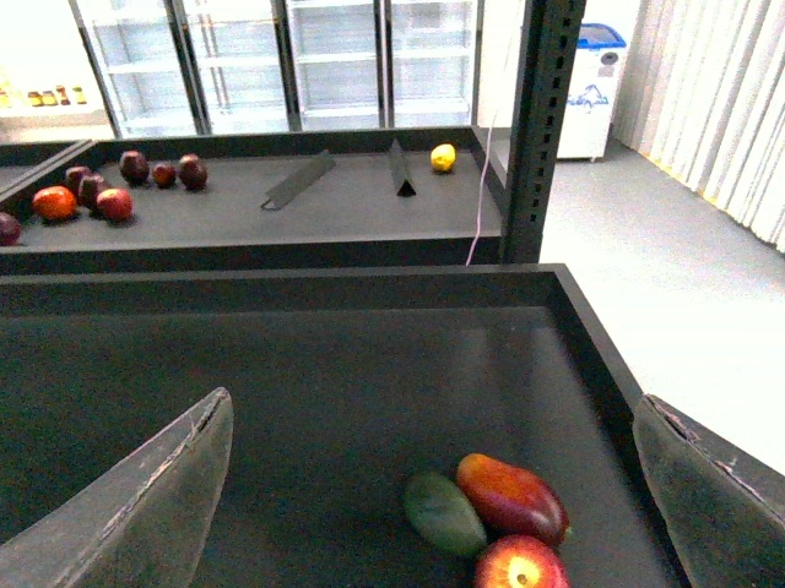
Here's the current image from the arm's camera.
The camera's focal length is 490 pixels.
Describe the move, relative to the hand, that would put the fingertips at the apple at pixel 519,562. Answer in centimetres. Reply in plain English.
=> The end effector reaches the apple at pixel 519,562 with its fingertips after moving 9.8 cm right, 32.8 cm down and 16.8 cm forward.
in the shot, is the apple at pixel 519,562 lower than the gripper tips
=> Yes.
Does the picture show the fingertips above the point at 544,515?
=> Yes.
